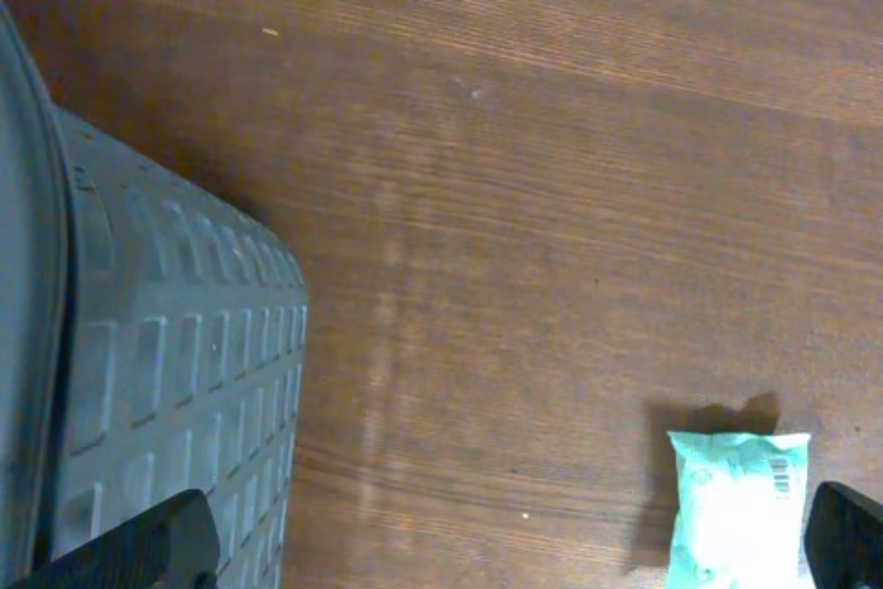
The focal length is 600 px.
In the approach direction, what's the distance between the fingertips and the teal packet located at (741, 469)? The teal packet located at (741, 469): 191mm.
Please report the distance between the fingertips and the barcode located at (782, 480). Approximately 290mm.
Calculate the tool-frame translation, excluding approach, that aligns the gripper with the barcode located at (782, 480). To line the gripper up with the barcode located at (782, 480) in its own frame, it should move 149mm to the right and 163mm down.
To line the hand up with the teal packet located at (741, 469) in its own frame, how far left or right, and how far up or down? The gripper should go 126mm to the right and 158mm down.
